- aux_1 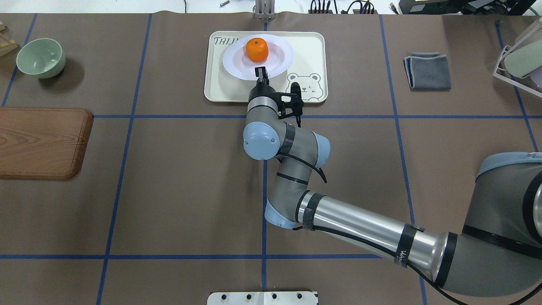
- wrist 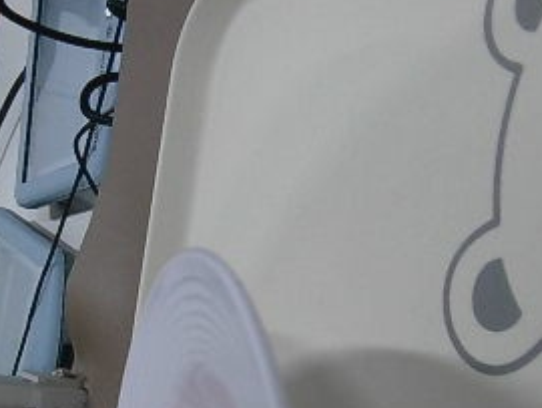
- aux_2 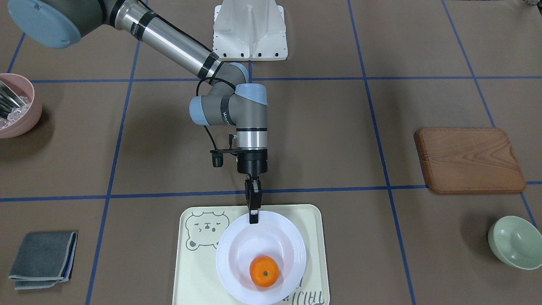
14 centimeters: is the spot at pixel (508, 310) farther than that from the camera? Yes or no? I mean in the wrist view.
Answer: yes
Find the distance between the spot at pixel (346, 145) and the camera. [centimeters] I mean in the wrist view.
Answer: 27.3 centimeters
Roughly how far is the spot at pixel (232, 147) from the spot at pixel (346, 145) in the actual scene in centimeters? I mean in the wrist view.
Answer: 6.8 centimeters
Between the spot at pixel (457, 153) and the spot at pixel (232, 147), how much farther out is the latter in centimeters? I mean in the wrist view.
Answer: 9.9 centimeters
